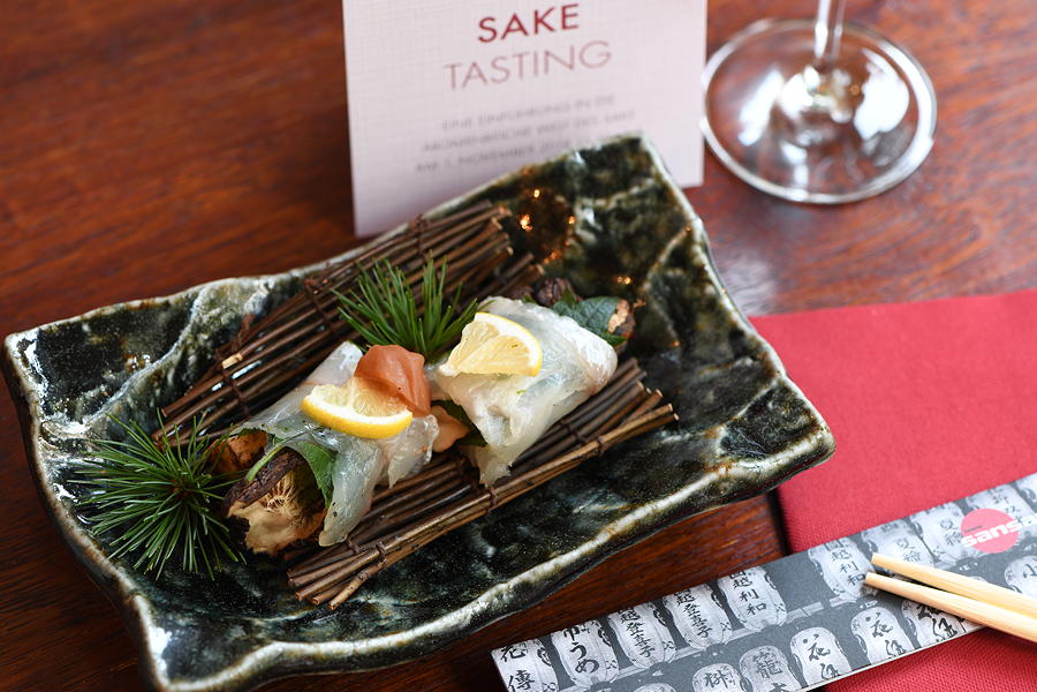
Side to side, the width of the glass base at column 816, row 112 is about 86 millimetres.
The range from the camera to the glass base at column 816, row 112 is 683 millimetres.
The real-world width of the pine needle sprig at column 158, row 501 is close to 55 millimetres.
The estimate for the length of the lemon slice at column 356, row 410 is 32 millimetres.
